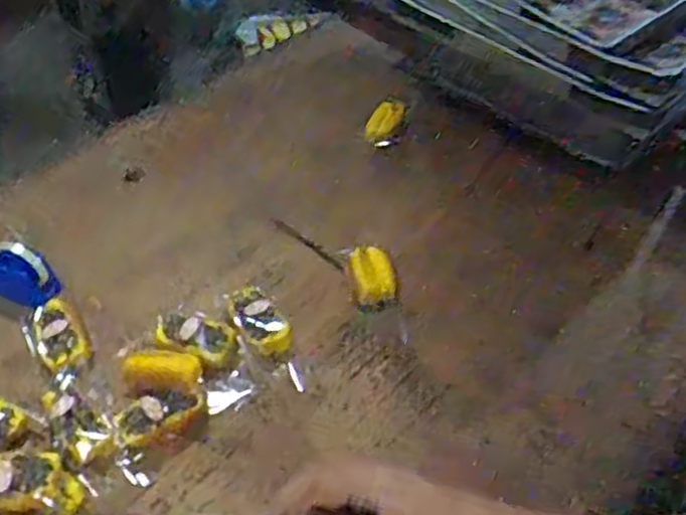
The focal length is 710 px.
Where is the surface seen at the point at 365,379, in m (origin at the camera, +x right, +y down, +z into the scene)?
(0.034, 0.185, 1.081)

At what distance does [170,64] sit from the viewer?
1.16 meters

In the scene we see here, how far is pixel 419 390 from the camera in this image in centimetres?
106.9

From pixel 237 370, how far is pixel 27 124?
0.57 meters

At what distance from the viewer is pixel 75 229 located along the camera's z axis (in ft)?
4.28

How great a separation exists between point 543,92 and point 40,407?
0.91m

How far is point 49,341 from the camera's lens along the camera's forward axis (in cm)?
108.2

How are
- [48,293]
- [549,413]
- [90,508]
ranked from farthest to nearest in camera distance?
[48,293] > [549,413] > [90,508]

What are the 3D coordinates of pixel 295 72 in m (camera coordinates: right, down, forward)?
(-0.082, -0.317, 1.226)

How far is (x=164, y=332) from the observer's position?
1.06 m

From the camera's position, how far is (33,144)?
1.23m

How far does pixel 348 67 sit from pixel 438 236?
341 mm

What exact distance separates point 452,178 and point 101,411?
697mm

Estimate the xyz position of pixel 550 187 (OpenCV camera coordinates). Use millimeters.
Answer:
(356, -120, 1225)

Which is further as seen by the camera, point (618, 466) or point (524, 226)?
point (524, 226)

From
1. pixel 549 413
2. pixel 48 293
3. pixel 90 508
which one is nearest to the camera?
pixel 90 508

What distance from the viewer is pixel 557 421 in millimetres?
1044

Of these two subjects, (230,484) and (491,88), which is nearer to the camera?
(230,484)

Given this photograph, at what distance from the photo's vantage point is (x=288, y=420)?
103.4cm

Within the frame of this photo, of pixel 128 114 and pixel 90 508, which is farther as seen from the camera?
pixel 128 114

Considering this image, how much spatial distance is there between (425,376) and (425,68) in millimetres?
530

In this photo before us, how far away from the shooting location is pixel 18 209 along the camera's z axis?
1.28 m

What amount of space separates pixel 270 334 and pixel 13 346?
0.39 m
